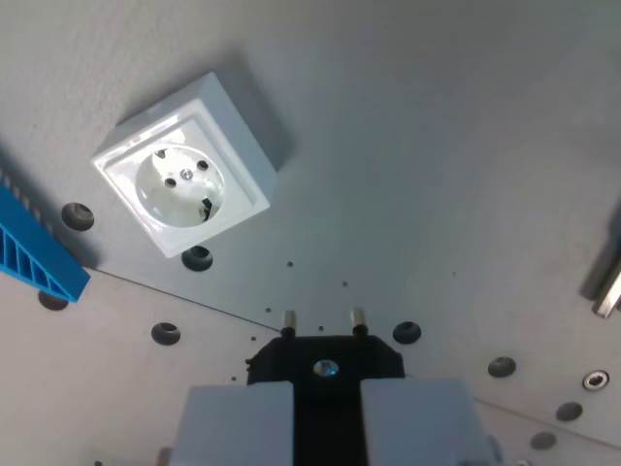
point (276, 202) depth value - 33.2 centimetres
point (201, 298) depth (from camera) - 36.0 centimetres
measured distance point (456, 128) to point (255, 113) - 10.3 centimetres
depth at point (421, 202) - 33.3 centimetres
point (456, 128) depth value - 31.4 centimetres
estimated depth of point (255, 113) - 30.8 centimetres
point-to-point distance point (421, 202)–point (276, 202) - 8.0 centimetres
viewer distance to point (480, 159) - 32.2 centimetres
